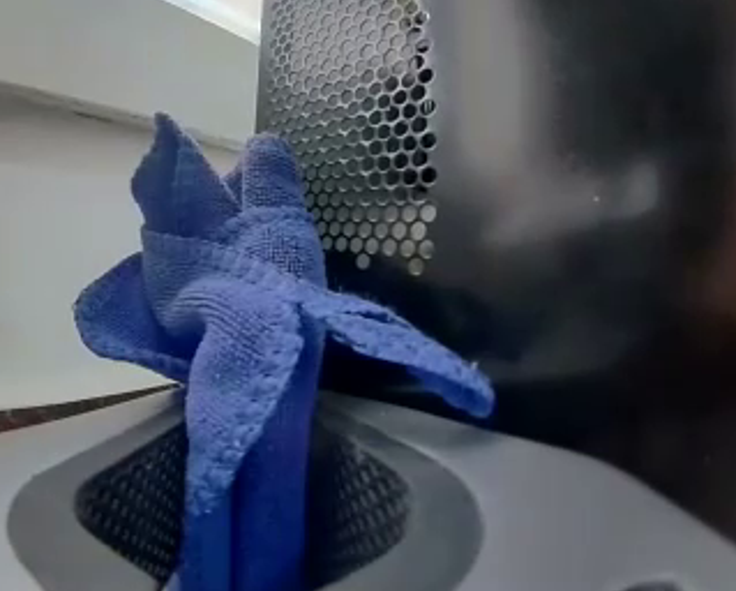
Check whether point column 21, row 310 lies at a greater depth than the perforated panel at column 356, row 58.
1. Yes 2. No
1
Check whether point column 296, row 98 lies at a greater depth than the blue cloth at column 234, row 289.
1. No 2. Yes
2
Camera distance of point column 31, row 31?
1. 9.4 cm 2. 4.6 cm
1
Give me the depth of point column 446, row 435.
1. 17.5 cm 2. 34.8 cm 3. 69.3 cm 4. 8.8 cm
4
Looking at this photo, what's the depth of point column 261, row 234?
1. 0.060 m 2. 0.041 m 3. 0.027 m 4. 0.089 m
4
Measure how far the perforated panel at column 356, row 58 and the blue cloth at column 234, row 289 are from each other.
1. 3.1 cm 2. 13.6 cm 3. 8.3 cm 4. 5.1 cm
3
